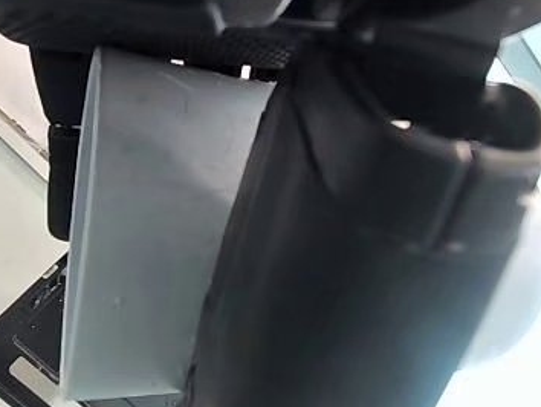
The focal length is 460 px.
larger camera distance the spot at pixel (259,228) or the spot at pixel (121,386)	spot at pixel (121,386)
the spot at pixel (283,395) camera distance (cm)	6.5
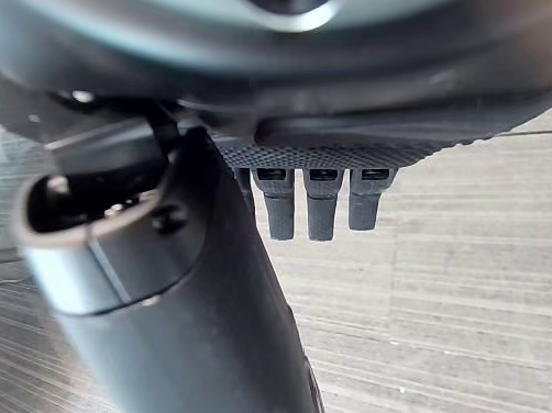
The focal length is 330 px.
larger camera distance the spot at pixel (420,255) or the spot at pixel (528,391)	spot at pixel (420,255)
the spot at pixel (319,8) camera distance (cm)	4.7
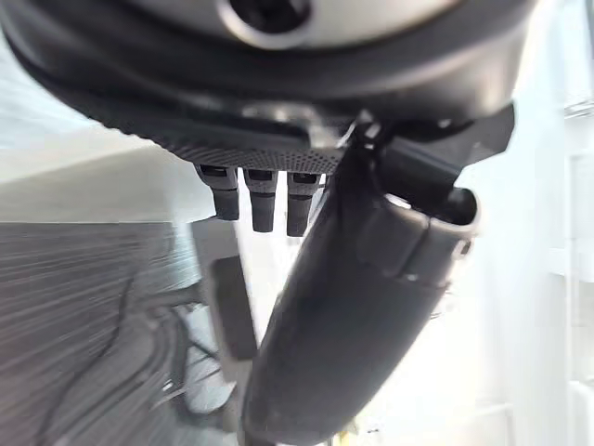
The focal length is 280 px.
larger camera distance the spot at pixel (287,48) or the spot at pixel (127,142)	spot at pixel (127,142)
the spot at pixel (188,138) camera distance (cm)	5.8
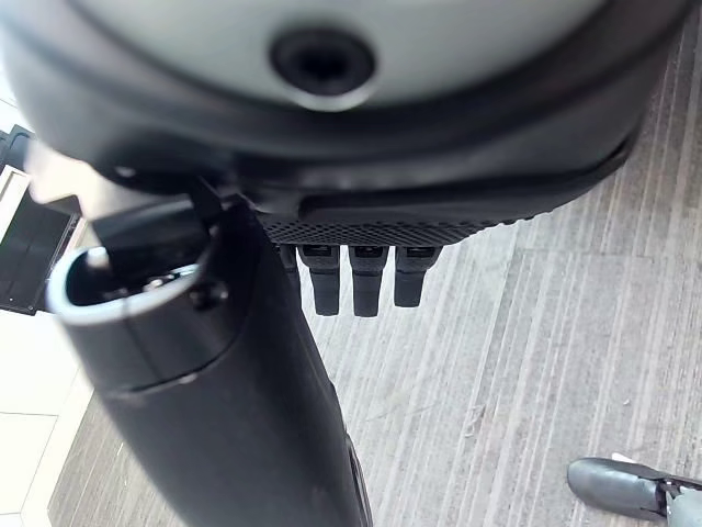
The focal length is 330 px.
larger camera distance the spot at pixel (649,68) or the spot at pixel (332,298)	spot at pixel (332,298)
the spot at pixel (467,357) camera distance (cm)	63.7
